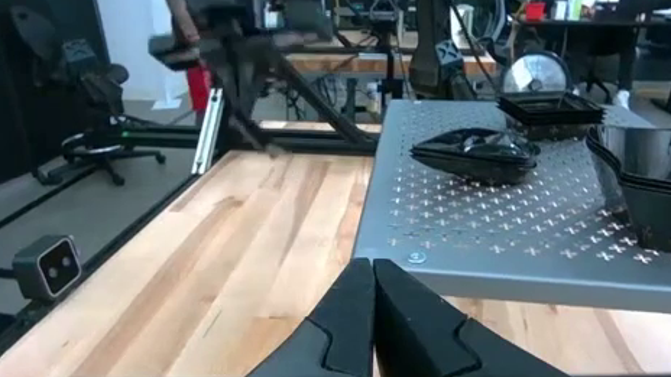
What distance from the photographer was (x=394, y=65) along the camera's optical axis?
165.5cm

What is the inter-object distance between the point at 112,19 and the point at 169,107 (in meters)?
0.704

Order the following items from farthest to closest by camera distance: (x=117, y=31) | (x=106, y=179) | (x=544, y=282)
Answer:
(x=117, y=31), (x=106, y=179), (x=544, y=282)

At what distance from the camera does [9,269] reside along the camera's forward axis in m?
1.856

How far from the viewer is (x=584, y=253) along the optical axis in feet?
0.682

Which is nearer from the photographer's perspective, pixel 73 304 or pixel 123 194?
pixel 73 304

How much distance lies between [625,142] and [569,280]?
0.350 feet

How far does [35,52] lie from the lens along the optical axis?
250.5 centimetres

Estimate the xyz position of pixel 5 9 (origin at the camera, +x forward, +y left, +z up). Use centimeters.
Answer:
(245.6, 171.1, 92.6)

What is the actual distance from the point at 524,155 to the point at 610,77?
4.048m

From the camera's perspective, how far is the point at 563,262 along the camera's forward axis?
202mm

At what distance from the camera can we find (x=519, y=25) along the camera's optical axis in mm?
3639

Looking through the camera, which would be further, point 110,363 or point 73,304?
point 73,304

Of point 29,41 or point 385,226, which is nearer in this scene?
point 385,226

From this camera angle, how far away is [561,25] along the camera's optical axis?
3553mm

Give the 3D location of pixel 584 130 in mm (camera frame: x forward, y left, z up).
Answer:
(357, -190, 44)

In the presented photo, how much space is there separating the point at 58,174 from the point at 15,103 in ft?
1.423

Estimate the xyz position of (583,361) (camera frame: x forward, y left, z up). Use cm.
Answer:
(34.5, -18.6, -13.0)

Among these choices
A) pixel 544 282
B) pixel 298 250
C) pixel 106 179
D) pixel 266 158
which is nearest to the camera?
pixel 544 282

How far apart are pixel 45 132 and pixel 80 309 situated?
280.5 cm

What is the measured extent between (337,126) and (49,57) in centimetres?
245.0

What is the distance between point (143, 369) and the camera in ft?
1.149

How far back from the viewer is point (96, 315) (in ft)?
1.343
